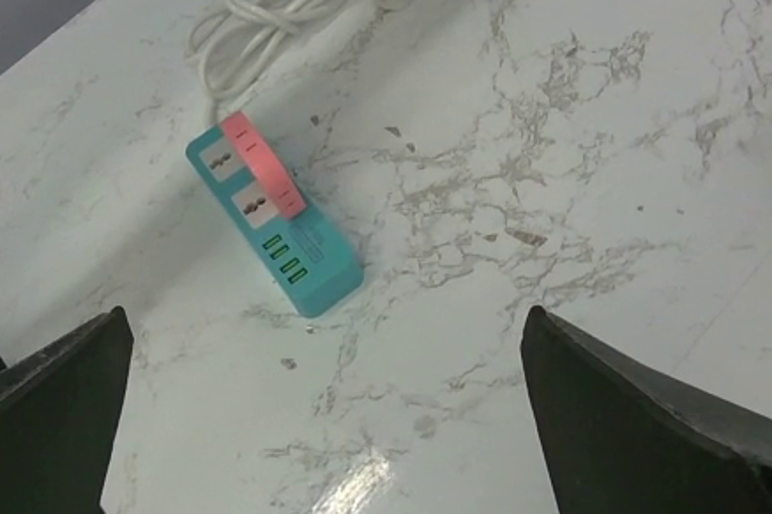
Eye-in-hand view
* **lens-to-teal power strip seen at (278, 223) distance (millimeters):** 446
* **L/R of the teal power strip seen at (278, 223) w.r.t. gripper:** left
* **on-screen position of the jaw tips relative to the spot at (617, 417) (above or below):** above
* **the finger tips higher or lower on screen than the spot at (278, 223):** lower
